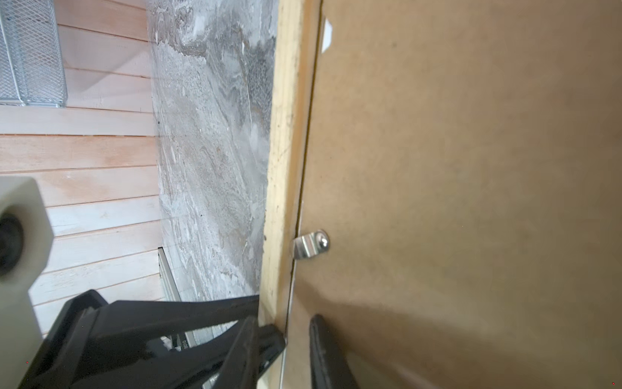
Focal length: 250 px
Q1. Estimate, in the real 3D scene, the distance from the spot at column 236, row 360 to the spot at column 357, row 304.
A1. 4.0 cm

Q2. The spot at column 236, row 360 or the spot at column 124, row 272: which one is farther away from the camera?
A2. the spot at column 124, row 272

Q3. How far off is the spot at column 316, row 107 from whoever took this picture?
A3. 8.6 cm

Q4. Nearer to camera: the spot at column 448, row 363, or the spot at column 44, row 150?
A4. the spot at column 448, row 363

Q5. I want to know how far the spot at column 316, row 107 is from the spot at column 44, row 150.
A5. 63.1 cm

Q6. From where this photo was taken, how far away is the spot at column 385, row 157?
A6. 7.1 cm

Q7. camera to the spot at column 357, row 304 distance pls
A7. 8.5 cm

